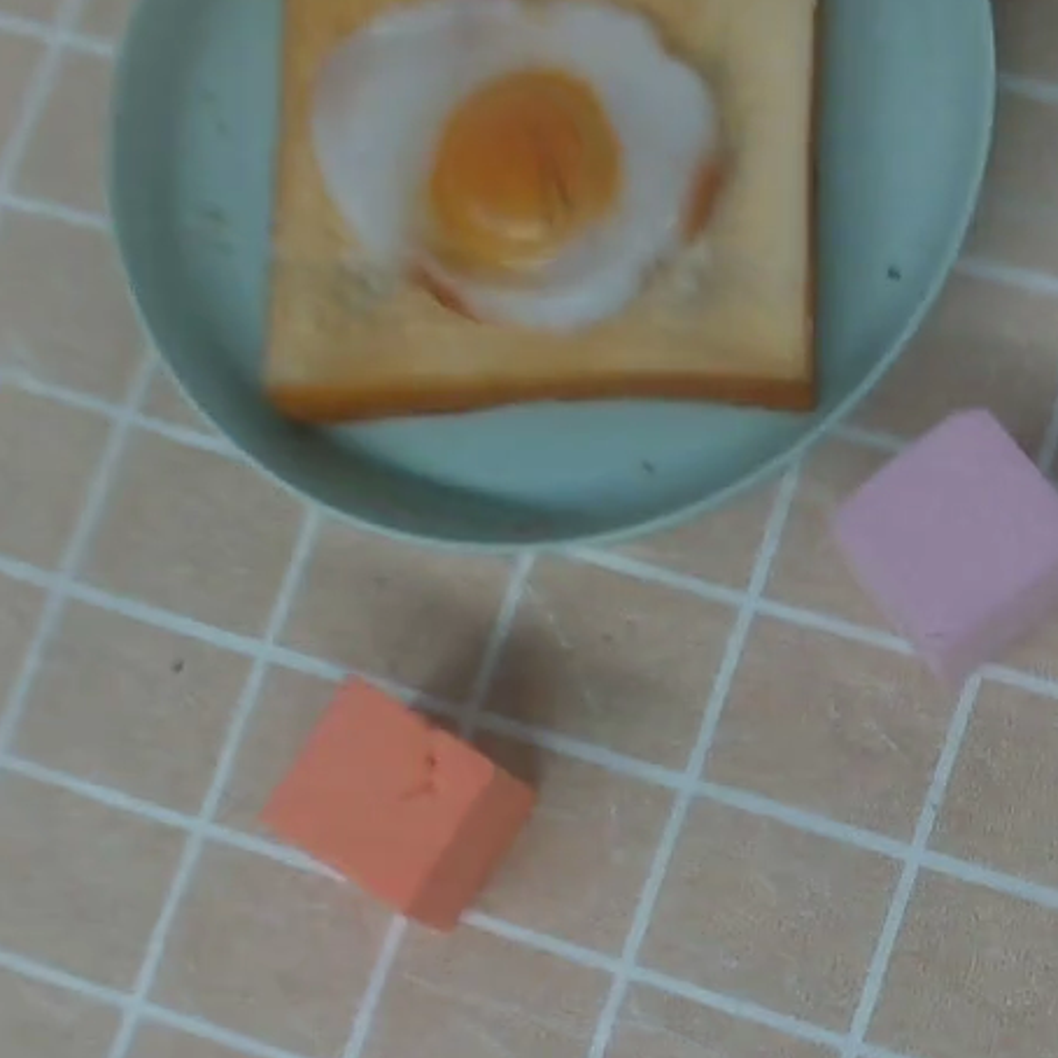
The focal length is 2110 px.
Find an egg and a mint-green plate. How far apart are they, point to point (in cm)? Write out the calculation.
Egg: at (511, 117), depth ≈ 43.1 cm
Mint-green plate: at (604, 467), depth ≈ 44.3 cm
Difference across the image ≈ 7.2 cm
Depth difference = 44.3 − 43.1 = 1.2 cm
Total distance = √(difference across the image² + depth difference²) = √(7.2² + 1.2²) = 7.3 cm
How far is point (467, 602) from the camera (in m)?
0.446
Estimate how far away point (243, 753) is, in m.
0.450
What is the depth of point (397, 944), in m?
0.436
